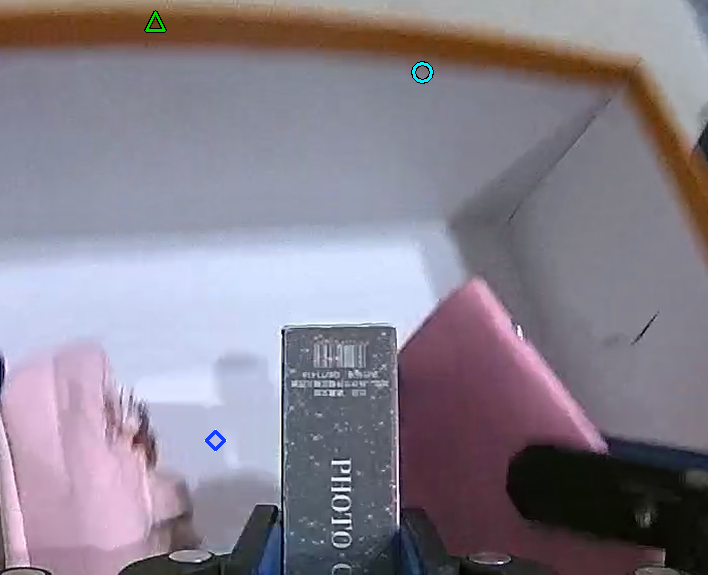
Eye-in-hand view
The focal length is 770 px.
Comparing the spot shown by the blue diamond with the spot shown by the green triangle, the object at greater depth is the spot shown by the blue diamond.
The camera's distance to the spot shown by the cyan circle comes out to 9.9 inches.
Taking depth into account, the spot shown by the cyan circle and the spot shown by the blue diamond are 5.6 inches apart.
